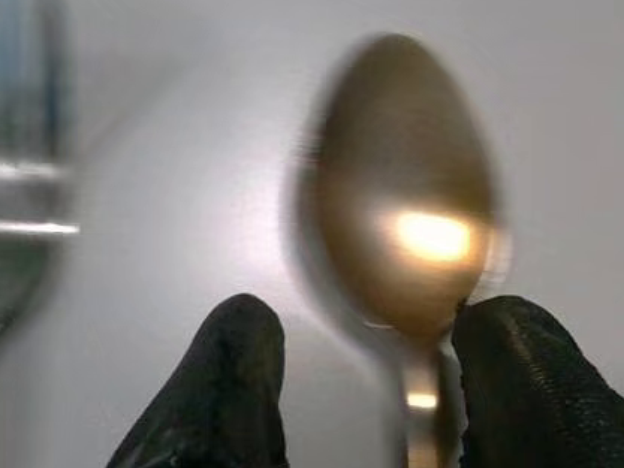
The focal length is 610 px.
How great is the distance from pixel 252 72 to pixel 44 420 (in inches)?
2.93

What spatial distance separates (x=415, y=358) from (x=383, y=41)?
2.51 inches

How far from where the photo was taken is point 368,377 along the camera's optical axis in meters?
0.106

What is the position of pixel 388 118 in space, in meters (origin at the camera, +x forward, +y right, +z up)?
(0.119, 0.015, 0.022)

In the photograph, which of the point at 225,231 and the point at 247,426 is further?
the point at 225,231

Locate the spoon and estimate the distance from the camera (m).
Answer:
(404,186), 0.113 m

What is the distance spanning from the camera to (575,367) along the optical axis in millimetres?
71

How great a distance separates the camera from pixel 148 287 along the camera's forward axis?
4.26 inches

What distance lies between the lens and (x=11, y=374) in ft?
0.319

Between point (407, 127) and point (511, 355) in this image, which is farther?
point (407, 127)

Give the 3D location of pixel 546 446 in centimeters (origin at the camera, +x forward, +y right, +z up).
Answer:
(6.3, 2.5, -2.3)

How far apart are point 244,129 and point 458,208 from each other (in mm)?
44

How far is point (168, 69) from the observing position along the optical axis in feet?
0.402

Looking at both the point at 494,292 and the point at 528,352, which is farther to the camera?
the point at 494,292

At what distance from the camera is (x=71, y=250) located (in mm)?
108

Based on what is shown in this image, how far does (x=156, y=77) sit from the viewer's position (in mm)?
122

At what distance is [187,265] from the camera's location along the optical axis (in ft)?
0.365

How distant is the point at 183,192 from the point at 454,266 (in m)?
0.053
